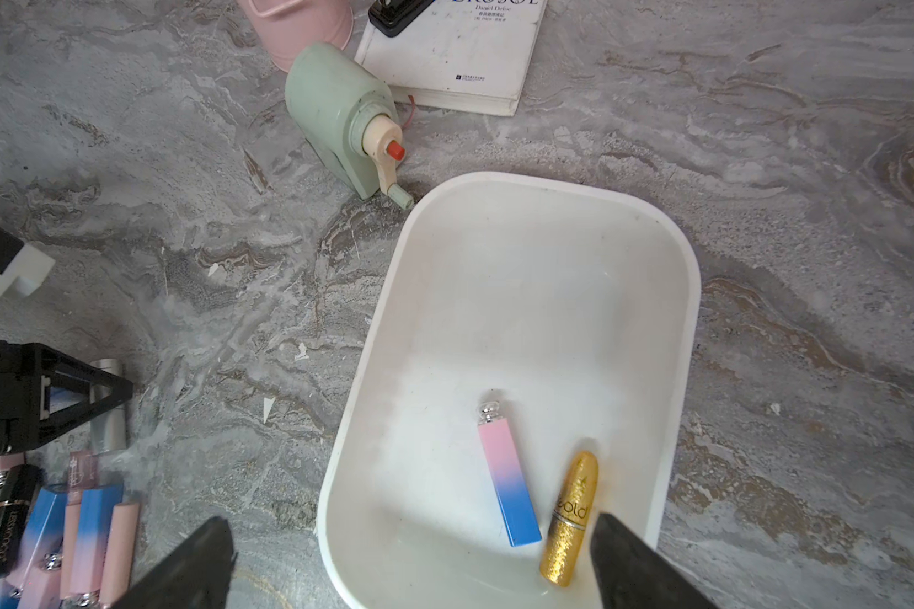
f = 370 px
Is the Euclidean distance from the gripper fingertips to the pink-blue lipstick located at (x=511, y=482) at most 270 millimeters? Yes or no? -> yes
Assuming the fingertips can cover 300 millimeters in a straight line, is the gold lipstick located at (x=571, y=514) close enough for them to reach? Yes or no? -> yes
